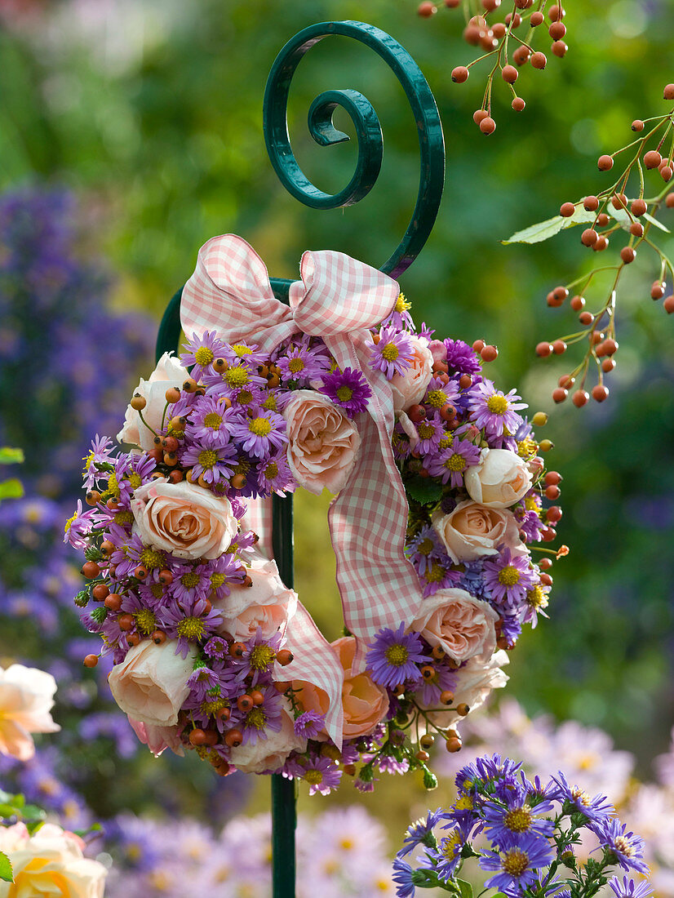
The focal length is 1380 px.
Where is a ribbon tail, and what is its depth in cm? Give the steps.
Location: (371, 524)
Edge pixels: (350, 339), (363, 667)
Apparent span = √((363 − 350)² + (667 − 339)²) = 328 px
Actual span ≈ 18.8 cm
Depth = focal length × actual span ÷ apparent span = 1380 × 18.8 ÷ 328 = 79.1 cm
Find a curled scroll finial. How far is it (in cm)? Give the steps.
Location: (361, 131)
Edge pixels: (295, 36), (426, 239)
Apparent span = √((426 − 295)² + (239 − 36)²) = 242 px
Actual span ≈ 13.9 cm
Depth = focal length × actual span ÷ apparent span = 1380 × 13.9 ÷ 242 = 79.3 cm
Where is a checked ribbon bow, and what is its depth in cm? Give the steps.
Location: (374, 472)
Edge pixels: (241, 238), (339, 741)
Apparent span = √((339 − 241)² + (741 − 238)²) = 512 px
Actual span ≈ 29.2 cm
Depth = focal length × actual span ÷ apparent span = 1380 × 29.2 ÷ 512 = 78.7 cm
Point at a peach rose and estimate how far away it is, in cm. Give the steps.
Location: (183, 519)
Edge pixels: (131, 503), (235, 535)
Apparent span = √((235 − 131)² + (535 − 503)²) = 109 px
Actual span ≈ 5.8 cm
Depth = focal length × actual span ÷ apparent span = 1380 × 5.8 ÷ 109 = 73.4 cm
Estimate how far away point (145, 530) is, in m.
0.731
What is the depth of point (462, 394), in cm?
79.2
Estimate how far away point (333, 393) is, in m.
0.755
